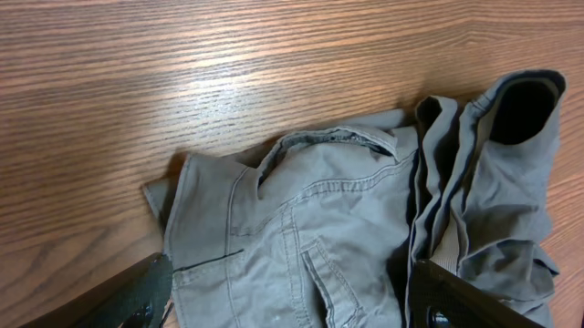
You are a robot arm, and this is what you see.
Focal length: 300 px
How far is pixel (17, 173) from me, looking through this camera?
Approx. 17 cm
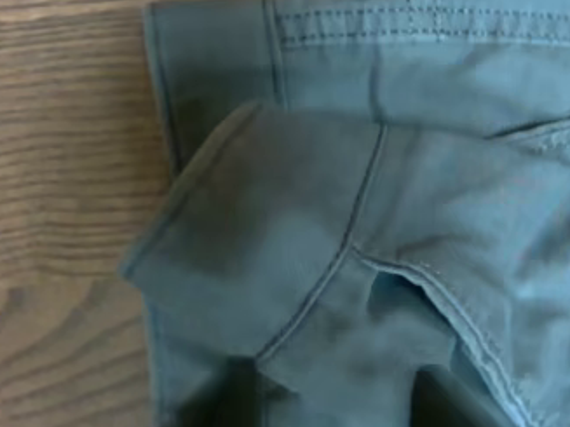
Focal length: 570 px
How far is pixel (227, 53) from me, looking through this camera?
Approx. 18 cm
